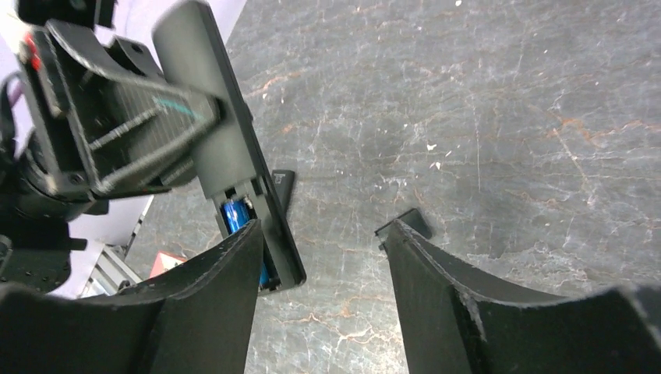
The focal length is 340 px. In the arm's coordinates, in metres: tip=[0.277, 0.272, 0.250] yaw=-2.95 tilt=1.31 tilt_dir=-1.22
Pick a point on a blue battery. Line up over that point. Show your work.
Blue battery: pixel (235, 208)
Going straight down, the gripper lands at: (446, 281)
Error right in the image ~ -0.044 m
Error up in the image ~ 0.012 m
Image right, in the arm's axes = (cos(yaw), sin(yaw)) = (cos(-2.95), sin(-2.95)) = (-0.982, -0.190)
Image up, in the arm's axes = (-sin(yaw), cos(yaw)) = (0.190, -0.982)
Move = error right * image right + error up * image up = -0.044 * (-0.982, -0.190) + 0.012 * (0.190, -0.982) = (0.045, -0.003) m
Goal = tip + move = (0.277, 0.272) + (0.045, -0.003) = (0.322, 0.269) m
Length of the move = sqrt(0.045**2 + (-0.003)**2) = 0.045 m
Lined up already (within 0.02 m)? 0.045 >= 0.02, so no
